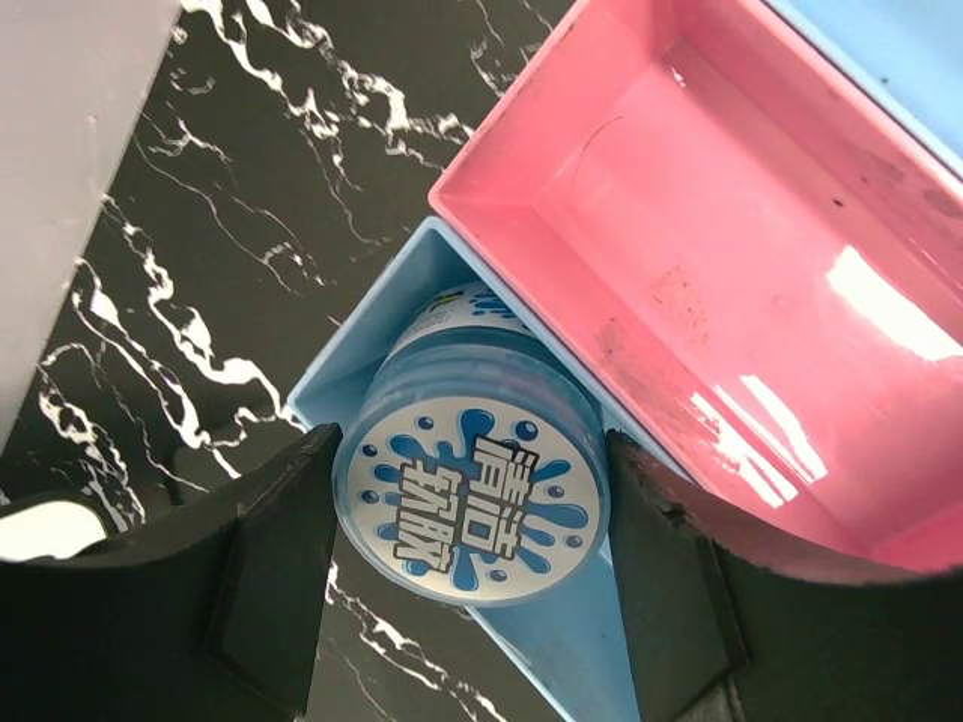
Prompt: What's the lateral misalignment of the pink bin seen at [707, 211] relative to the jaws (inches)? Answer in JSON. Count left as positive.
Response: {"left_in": -2.8}

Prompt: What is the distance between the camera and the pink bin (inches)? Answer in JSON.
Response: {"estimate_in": 7.1}

